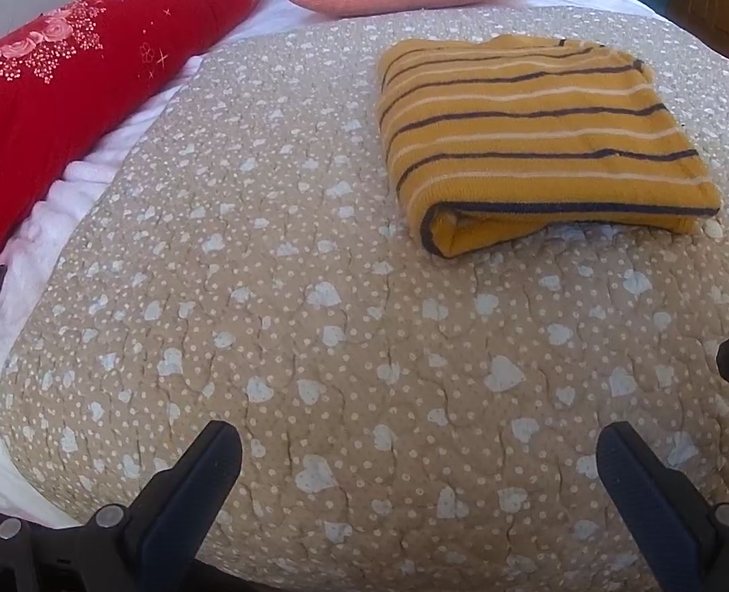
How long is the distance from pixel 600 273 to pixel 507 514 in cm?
13.8

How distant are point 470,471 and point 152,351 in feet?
0.601

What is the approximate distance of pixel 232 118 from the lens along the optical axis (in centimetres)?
40.7

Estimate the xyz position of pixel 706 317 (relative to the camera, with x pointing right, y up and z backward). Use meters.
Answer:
(0.186, -0.011, -0.175)

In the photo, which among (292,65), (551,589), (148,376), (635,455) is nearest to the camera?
(635,455)

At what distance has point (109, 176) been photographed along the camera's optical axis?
0.381 meters

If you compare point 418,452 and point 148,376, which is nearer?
point 418,452

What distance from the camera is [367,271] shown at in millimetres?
236

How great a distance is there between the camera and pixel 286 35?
530 mm

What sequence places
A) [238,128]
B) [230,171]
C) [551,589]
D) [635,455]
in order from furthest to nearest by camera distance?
[238,128]
[230,171]
[551,589]
[635,455]

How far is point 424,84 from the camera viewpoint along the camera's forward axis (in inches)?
10.23

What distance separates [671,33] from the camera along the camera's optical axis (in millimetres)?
461

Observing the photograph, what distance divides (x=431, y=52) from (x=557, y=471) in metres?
0.312

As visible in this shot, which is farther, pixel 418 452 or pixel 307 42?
pixel 307 42

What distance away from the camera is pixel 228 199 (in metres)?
0.308

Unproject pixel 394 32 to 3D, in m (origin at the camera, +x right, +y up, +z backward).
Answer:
(0.030, 0.364, -0.499)

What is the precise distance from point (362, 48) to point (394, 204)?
338 millimetres

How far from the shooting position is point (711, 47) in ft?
5.478

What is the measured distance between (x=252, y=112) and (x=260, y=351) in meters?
0.302

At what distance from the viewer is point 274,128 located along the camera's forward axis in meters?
0.372

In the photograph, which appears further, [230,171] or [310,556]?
[230,171]

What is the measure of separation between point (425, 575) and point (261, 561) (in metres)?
0.083

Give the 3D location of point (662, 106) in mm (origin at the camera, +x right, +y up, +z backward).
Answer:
(196, 131, -210)
